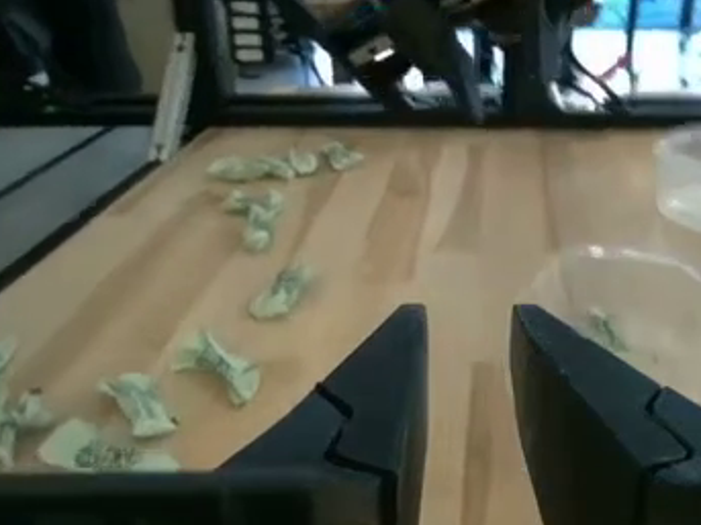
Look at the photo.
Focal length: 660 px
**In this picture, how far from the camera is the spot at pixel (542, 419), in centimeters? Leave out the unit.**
8.7

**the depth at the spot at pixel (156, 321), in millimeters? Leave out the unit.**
424

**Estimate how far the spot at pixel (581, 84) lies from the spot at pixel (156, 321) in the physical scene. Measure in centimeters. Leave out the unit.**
53.7

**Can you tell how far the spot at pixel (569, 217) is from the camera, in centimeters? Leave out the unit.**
51.2

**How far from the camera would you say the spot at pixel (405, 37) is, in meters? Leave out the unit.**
0.343

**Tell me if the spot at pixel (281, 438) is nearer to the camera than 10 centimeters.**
Yes

